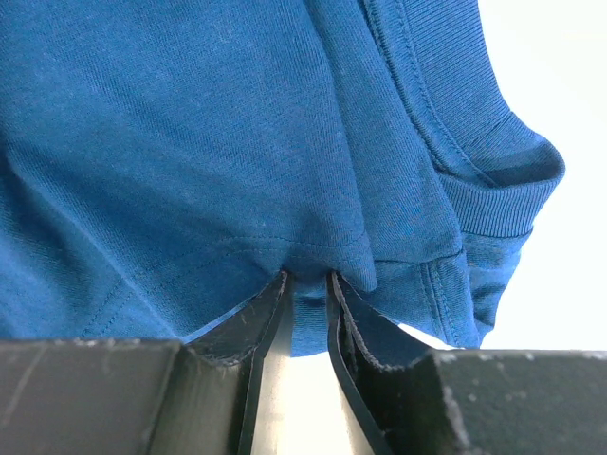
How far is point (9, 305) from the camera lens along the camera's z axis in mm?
134

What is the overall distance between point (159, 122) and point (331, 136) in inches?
1.89

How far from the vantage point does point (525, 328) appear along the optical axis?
18.0 centimetres

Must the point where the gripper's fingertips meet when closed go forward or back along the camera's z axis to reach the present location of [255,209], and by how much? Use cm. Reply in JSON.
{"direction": "back", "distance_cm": 3.0}

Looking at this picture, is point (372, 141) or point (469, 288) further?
point (469, 288)

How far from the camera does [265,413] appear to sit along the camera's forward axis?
3.61 inches

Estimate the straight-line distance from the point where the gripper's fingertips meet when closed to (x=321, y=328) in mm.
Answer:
22

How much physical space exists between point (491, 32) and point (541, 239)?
0.083 m

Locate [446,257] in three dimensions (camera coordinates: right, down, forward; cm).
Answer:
(4.7, 0.8, 13.1)

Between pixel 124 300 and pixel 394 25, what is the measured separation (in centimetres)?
12.9

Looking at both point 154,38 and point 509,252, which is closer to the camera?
point 154,38

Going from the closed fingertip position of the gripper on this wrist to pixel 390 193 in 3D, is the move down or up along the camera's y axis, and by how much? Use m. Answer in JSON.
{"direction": "up", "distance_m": 0.030}

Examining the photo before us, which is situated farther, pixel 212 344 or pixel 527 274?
pixel 527 274

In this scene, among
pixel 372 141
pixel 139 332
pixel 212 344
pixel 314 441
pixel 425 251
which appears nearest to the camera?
pixel 212 344

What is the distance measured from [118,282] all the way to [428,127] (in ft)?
0.389

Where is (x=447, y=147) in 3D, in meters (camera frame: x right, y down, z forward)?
(0.041, -0.026, 0.113)

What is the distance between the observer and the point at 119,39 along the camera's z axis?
0.092m

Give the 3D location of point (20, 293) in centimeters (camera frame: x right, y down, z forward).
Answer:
(-10.3, 2.1, 13.0)

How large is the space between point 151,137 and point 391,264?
8.9cm

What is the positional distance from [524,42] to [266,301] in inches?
4.00

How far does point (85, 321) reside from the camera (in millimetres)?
143

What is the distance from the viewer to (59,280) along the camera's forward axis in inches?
5.07

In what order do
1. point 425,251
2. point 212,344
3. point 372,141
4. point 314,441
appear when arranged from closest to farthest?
point 212,344 < point 372,141 < point 425,251 < point 314,441

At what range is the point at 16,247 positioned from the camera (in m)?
0.117

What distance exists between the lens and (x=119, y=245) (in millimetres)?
119

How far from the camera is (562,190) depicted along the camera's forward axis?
0.429 feet

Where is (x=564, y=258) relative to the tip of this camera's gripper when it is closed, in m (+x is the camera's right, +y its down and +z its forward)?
(0.106, -0.008, 0.002)
